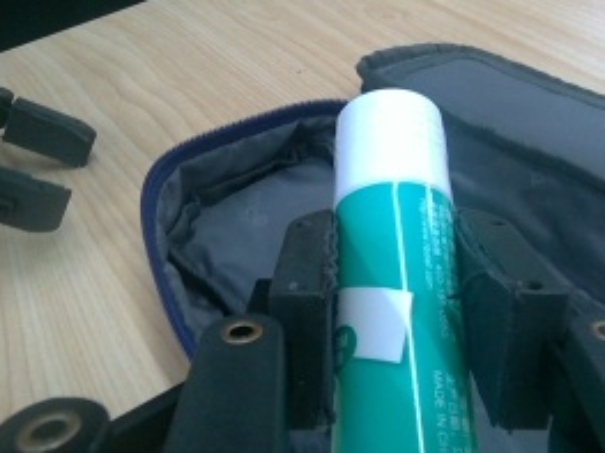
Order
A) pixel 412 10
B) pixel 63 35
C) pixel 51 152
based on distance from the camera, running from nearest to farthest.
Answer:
pixel 51 152 < pixel 412 10 < pixel 63 35

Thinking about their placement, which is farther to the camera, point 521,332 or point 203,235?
point 203,235

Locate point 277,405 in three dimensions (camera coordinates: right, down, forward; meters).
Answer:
(-0.003, 0.020, 0.057)

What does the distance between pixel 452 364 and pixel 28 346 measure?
190mm

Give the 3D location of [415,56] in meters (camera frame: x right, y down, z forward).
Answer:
(0.063, -0.094, 0.270)

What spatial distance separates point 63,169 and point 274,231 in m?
0.140

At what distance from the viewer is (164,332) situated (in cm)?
20.8

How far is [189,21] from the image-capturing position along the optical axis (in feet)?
1.273

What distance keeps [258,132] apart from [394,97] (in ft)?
0.375

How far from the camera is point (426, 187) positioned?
9.8cm

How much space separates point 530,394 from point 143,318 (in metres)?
0.172

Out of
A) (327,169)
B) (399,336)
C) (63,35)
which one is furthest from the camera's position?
(63,35)

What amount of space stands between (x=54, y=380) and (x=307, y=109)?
152 mm

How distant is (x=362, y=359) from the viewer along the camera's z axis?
0.268 ft

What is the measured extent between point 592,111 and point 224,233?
0.596ft

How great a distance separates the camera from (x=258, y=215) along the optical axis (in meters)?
0.227

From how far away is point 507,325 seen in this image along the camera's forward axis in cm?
7.1

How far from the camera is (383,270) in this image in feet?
0.288

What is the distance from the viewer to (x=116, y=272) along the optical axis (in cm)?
23.2

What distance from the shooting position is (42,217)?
227mm

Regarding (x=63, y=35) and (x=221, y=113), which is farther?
(x=63, y=35)

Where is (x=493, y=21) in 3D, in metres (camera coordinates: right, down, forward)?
(0.134, -0.143, 0.335)

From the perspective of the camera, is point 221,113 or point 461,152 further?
point 221,113
